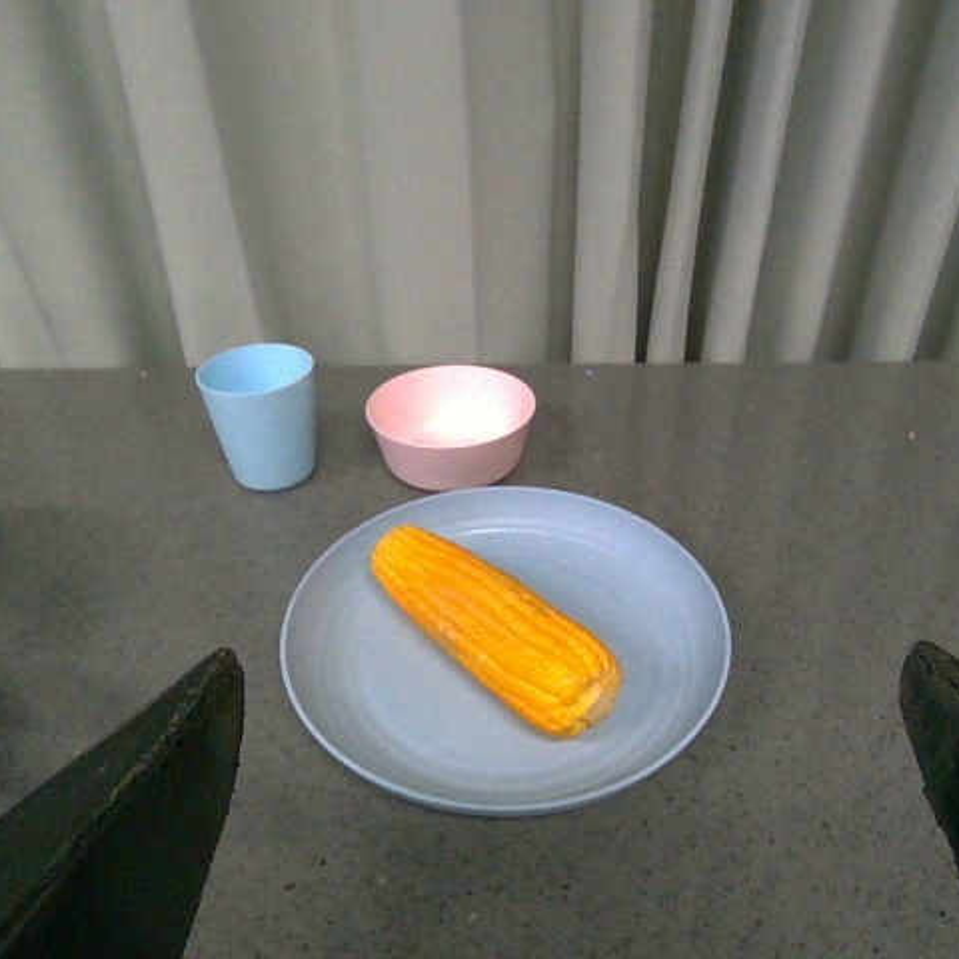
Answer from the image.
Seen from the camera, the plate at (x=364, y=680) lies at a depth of 391 millimetres.
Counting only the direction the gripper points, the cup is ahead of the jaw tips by 383 millimetres.
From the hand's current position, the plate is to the left.
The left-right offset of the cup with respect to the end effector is 165 millimetres left.
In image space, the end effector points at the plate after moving down.
